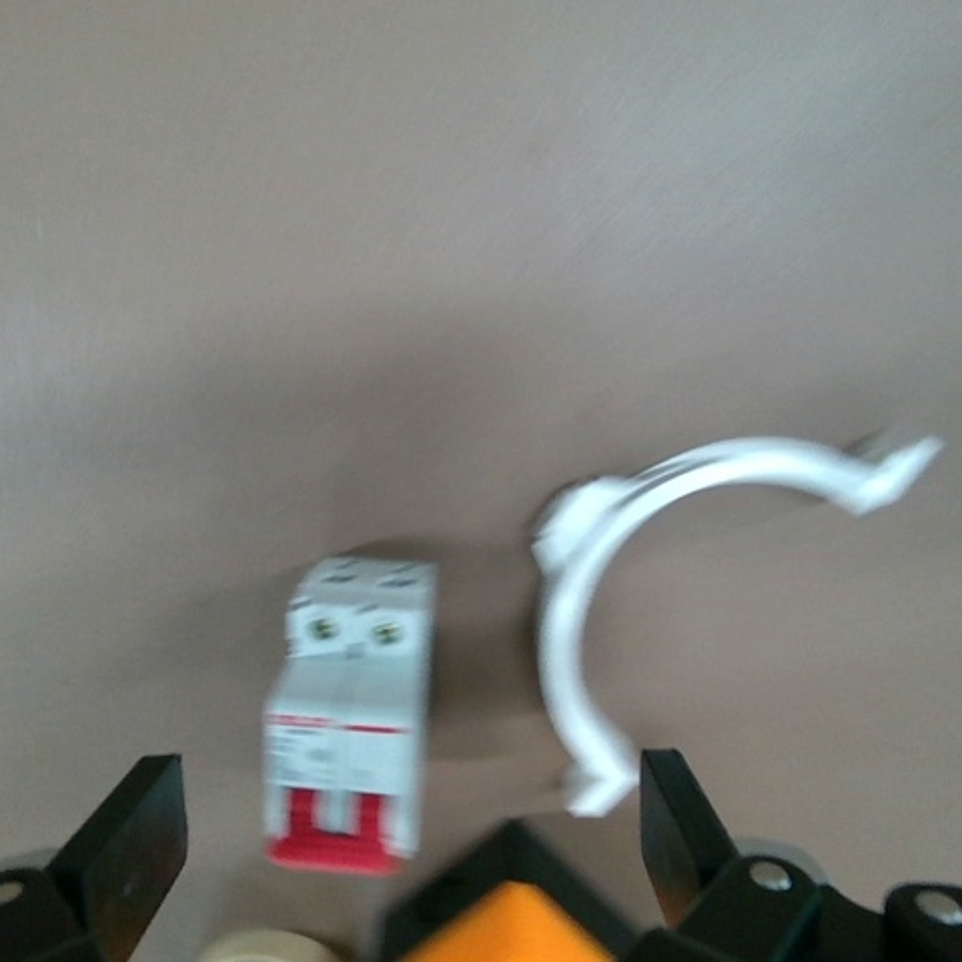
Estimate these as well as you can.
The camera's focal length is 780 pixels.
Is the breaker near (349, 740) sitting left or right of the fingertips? left
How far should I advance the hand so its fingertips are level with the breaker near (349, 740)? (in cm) 3.2 cm
